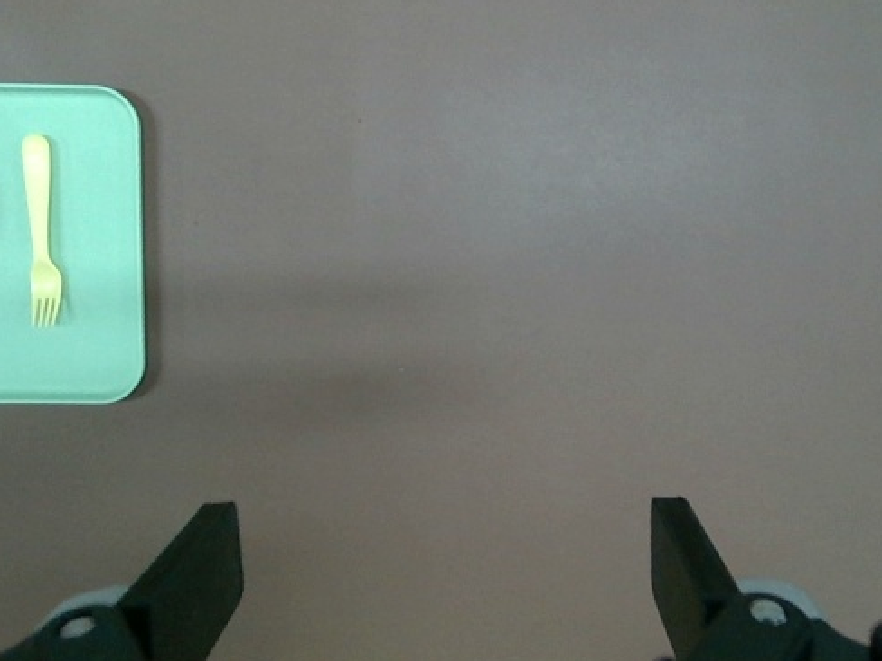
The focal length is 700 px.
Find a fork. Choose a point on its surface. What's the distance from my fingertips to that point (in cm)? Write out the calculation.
Where the fingertips would meet: at (446, 510), depth ≈ 16.4 cm
Fork: at (37, 145), depth ≈ 57.2 cm
Ahead = object depth − fingertip depth = 57.2 − 16.4 = 40.8 cm
Right of the fingertips ≈ -36.5 cm
Down from the fingertips ≈ -15.1 cm
Total distance = √(ahead² + right² + down²) = √(40.8² + (-36.5)² + (-15.1)²) = 56.8 cm
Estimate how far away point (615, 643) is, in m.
0.63
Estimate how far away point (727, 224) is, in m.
0.60
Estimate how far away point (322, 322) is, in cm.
59.6
